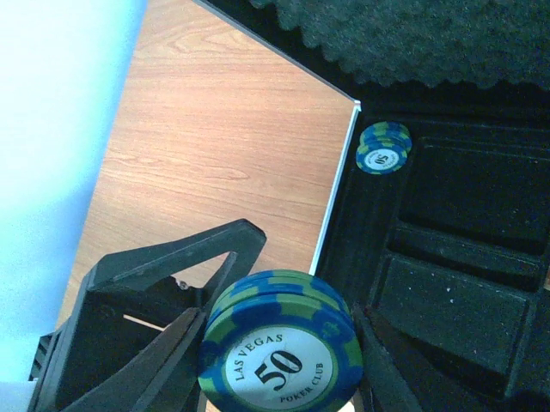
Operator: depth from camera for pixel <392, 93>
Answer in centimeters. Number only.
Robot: 26.0
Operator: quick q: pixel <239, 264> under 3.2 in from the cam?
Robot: Nope.
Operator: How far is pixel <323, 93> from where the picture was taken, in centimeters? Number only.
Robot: 34.7
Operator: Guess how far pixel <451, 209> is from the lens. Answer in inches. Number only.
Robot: 10.1
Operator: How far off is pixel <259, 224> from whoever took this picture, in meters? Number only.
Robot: 0.365
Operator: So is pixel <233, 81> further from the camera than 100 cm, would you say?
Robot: Nope.
